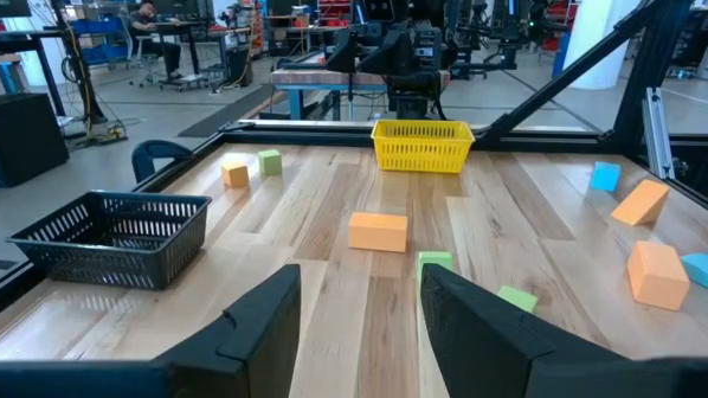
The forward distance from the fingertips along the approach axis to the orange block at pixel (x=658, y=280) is 0.18 metres.
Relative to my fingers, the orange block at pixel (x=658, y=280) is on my right.
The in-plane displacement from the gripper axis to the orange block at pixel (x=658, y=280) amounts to 0.26 metres right and 0.10 metres down.
